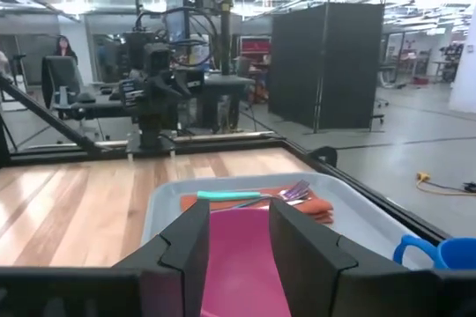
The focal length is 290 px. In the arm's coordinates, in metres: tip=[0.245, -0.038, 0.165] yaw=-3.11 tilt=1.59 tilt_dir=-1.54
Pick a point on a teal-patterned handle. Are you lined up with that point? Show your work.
Teal-patterned handle: at (217, 196)
Spot straight below the gripper: below the picture
Gap right in the picture ≈ 0.002 m
Gap up in the picture ≈ 0.356 m
Picture right, in the arm's axes = (cos(yaw), sin(yaw)) = (cos(-3.11), sin(-3.11)) = (-1.000, -0.032)
Picture up, in the arm's axes = (-sin(yaw), cos(yaw)) = (0.032, -1.000)
Move = gap right · picture right + gap up · picture up = 0.002 · (-1.000, -0.032) + 0.356 · (0.032, -1.000) = (0.009, -0.356) m
New position = tip + move = (0.245, -0.038) + (0.009, -0.356) = (0.254, -0.394) m
Distance to move = √(0.009² + (-0.356)²) = 0.356 m
Lined up (within 0.02 m)? 0.356 ≥ 0.02, so no
